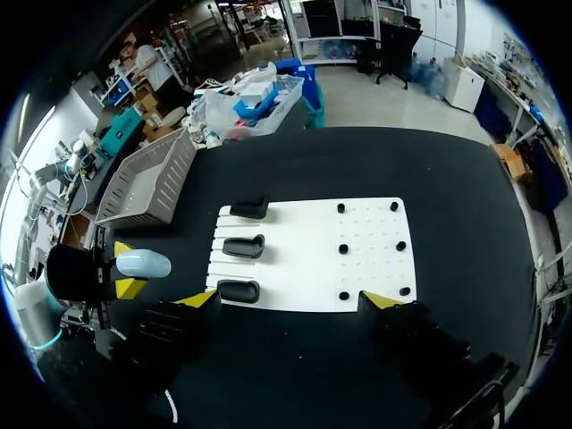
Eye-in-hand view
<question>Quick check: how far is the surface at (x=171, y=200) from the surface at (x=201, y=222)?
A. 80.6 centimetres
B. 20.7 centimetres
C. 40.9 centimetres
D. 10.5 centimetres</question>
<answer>D. 10.5 centimetres</answer>
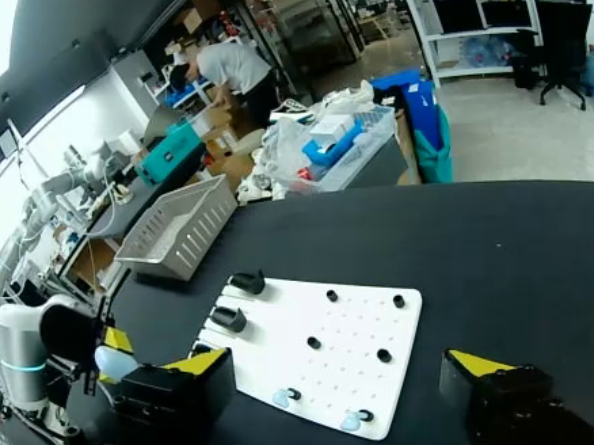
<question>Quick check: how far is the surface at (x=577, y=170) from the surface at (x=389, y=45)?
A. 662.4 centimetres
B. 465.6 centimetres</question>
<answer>B. 465.6 centimetres</answer>
